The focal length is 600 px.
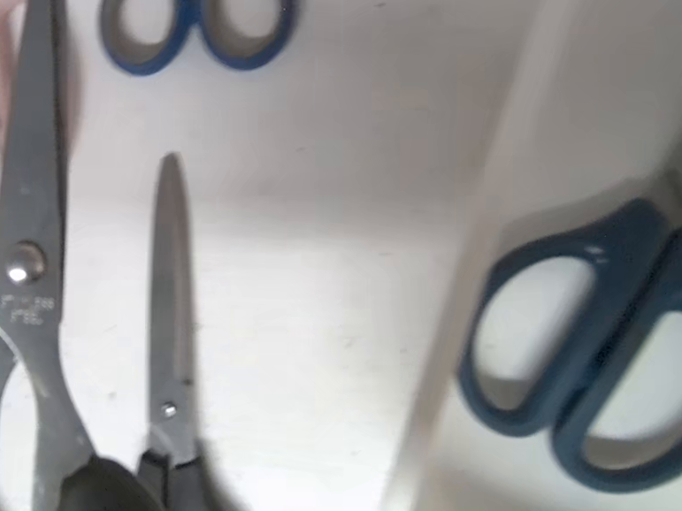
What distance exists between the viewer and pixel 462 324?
19.8 centimetres

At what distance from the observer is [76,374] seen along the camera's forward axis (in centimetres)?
20.2

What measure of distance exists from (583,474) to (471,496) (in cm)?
3.0

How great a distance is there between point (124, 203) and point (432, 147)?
102mm

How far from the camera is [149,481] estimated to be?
19.7cm

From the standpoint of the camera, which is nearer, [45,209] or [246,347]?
[45,209]

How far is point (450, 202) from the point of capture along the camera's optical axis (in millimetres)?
198

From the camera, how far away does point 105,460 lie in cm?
10.0

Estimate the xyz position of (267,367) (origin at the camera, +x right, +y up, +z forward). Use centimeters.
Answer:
(-2.5, -3.5, 20.1)

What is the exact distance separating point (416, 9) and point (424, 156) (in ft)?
0.137

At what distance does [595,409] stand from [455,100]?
0.090 m

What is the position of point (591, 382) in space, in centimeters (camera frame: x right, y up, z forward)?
(6.5, -3.3, 18.9)

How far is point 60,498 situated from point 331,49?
150 mm

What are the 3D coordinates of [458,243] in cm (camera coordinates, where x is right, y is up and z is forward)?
(3.2, 0.3, 19.8)

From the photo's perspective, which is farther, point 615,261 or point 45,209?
point 615,261

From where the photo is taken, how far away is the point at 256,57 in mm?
195

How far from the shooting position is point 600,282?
0.190 meters

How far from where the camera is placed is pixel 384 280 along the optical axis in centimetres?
19.9

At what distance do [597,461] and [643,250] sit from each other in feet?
0.189

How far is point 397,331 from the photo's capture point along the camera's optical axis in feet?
0.653
